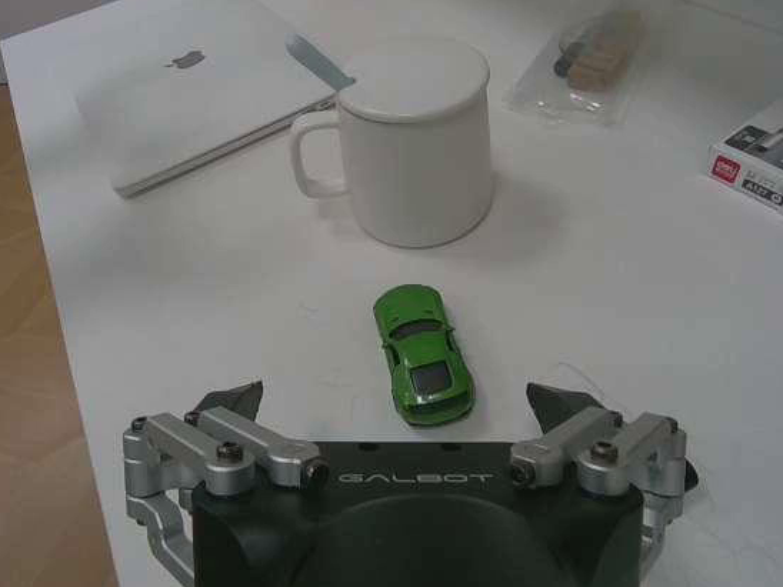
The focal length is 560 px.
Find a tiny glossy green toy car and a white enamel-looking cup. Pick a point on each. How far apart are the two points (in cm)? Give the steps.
Tiny glossy green toy car: at (422, 354), depth ≈ 26.7 cm
White enamel-looking cup: at (412, 139), depth ≈ 28.9 cm
Difference in the image plane ≈ 10.8 cm
Depth difference = 28.9 − 26.7 = 2.2 cm
Total distance = √(difference in the image plane² + depth difference²) = √(10.8² + 2.2²) = 11.0 cm
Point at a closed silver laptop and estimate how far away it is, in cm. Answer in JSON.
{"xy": [197, 79], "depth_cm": 50.7}
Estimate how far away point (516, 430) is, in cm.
26.0
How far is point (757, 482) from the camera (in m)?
0.231
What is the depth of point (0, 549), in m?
0.986
